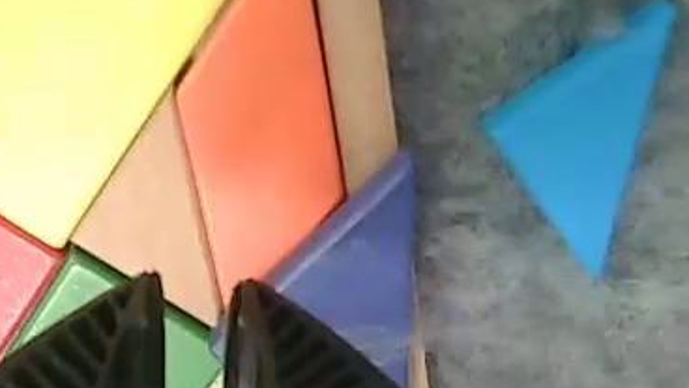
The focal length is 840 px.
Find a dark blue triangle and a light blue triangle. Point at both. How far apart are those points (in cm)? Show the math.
Dark blue triangle: at (351, 272), depth ≈ 15.3 cm
Light blue triangle: at (566, 134), depth ≈ 14.4 cm
Difference in the image plane ≈ 4.3 cm
Depth difference = 15.3 − 14.4 = 0.9 cm
Total distance = √(difference in the image plane² + depth difference²) = √(4.3² + 0.9²) = 4.4 cm
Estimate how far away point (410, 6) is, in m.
0.146
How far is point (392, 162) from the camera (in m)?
0.148
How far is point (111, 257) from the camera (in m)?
0.159
